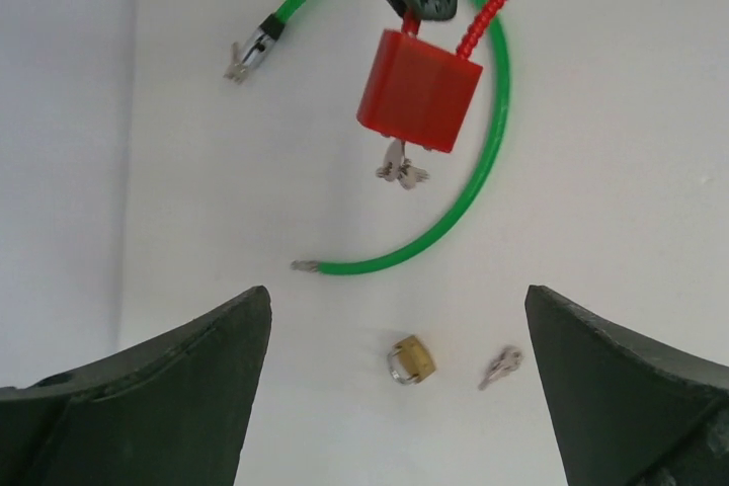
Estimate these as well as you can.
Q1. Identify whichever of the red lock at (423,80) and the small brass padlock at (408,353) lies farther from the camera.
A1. the small brass padlock

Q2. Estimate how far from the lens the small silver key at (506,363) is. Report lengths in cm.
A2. about 35.1 cm

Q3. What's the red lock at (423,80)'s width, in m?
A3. about 0.033 m

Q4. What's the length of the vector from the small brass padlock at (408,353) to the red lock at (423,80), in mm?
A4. about 271 mm

